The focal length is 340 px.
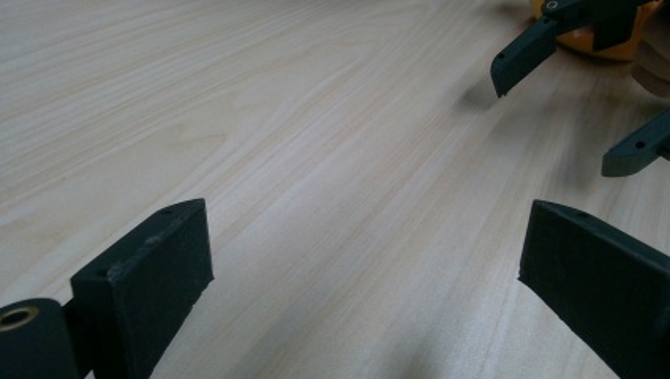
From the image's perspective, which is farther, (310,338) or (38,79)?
(38,79)

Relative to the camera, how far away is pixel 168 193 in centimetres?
15.2

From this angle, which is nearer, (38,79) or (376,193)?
(376,193)

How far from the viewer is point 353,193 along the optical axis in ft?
0.54

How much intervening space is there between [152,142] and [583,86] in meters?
0.29

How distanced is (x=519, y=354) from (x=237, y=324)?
4.05 inches

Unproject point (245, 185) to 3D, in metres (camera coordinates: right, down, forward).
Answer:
(-0.041, -0.002, 0.159)

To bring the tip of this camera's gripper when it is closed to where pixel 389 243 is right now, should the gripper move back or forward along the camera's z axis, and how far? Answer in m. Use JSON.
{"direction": "forward", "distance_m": 0.035}

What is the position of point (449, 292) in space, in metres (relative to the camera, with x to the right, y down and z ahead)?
(0.046, 0.041, 0.137)

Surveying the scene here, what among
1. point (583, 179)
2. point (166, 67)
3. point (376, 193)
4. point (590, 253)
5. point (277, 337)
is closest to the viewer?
point (590, 253)

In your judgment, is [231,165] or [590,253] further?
[231,165]

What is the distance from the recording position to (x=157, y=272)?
2.69 inches

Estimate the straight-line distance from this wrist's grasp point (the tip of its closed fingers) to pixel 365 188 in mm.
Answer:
53

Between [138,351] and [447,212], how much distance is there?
0.445ft

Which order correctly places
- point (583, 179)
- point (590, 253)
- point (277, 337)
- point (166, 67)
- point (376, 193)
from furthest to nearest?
point (166, 67), point (583, 179), point (376, 193), point (277, 337), point (590, 253)

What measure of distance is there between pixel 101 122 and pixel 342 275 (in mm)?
145

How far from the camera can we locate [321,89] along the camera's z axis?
0.695ft

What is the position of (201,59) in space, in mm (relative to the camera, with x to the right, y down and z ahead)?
(-85, -84, 218)

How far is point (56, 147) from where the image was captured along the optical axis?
16.1cm

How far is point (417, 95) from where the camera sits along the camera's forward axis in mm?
219

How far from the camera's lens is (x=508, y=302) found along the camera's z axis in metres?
0.14

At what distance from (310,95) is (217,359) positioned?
0.488 ft

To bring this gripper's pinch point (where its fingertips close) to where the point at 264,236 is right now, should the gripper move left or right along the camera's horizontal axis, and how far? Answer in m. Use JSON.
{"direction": "left", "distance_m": 0.039}

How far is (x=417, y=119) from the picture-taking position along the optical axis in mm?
204

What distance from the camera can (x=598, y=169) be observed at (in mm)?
193

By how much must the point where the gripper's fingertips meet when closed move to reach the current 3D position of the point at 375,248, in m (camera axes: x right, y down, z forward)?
(0.008, 0.018, 0.033)

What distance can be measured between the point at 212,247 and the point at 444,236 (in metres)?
0.10
